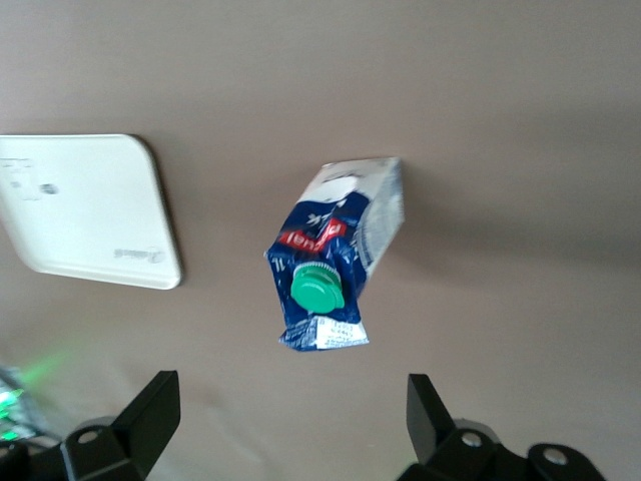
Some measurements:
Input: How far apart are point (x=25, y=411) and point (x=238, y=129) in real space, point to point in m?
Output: The Euclidean distance from point (x=25, y=411) to point (x=238, y=129) measures 0.973 m.
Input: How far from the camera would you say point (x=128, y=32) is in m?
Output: Measured from the camera, point (x=128, y=32) is 0.410 m away.
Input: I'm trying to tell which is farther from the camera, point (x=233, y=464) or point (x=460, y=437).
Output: When point (x=233, y=464) and point (x=460, y=437) are compared by camera distance, the farther is point (x=233, y=464).
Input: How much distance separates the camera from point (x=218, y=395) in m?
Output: Point (x=218, y=395) sits 0.655 m from the camera.
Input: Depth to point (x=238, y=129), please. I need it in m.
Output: Point (x=238, y=129) is at a depth of 0.421 m.
